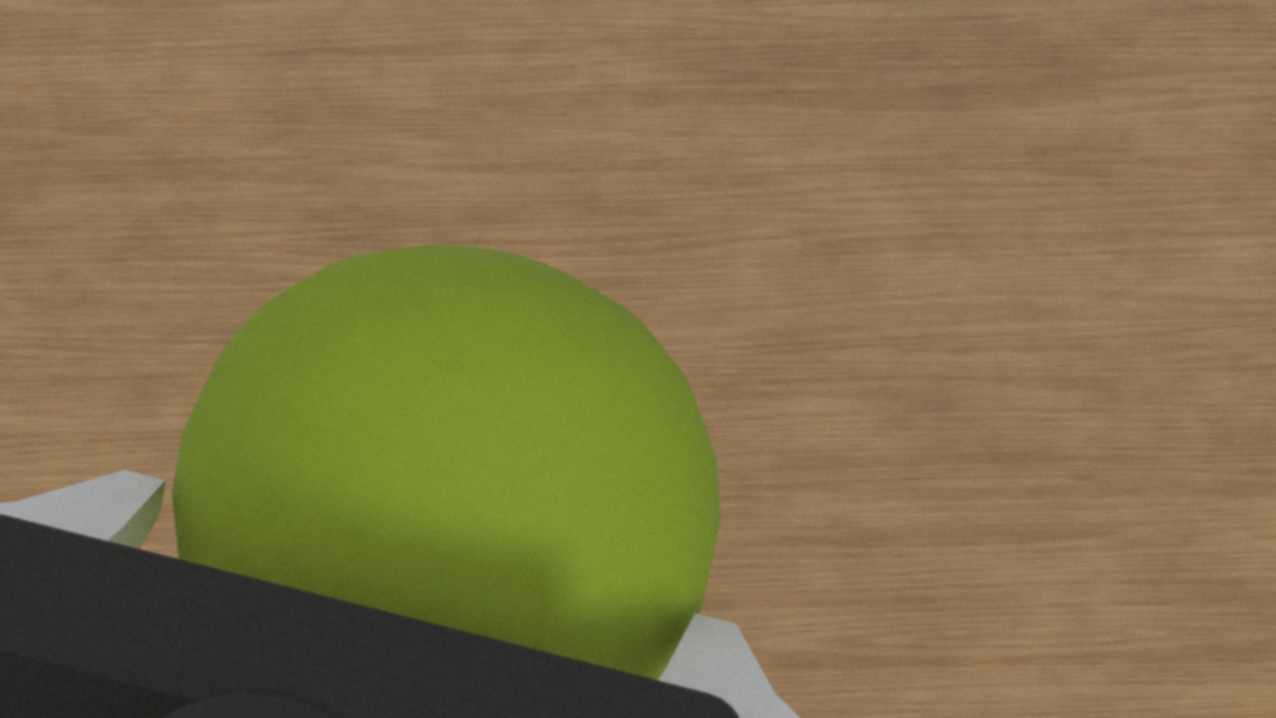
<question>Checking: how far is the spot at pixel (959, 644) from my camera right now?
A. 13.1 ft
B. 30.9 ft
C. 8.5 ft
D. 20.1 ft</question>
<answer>C.</answer>
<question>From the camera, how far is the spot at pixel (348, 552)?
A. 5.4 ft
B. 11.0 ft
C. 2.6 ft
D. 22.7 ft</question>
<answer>C.</answer>
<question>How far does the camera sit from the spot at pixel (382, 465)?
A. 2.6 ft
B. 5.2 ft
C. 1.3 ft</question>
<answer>A.</answer>
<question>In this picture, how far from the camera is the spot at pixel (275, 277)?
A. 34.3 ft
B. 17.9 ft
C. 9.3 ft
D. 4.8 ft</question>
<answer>C.</answer>
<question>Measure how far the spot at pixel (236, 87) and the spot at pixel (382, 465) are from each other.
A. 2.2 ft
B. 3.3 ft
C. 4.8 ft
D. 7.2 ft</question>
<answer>D.</answer>
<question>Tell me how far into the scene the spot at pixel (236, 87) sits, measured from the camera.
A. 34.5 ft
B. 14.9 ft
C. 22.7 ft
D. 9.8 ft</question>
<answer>D.</answer>
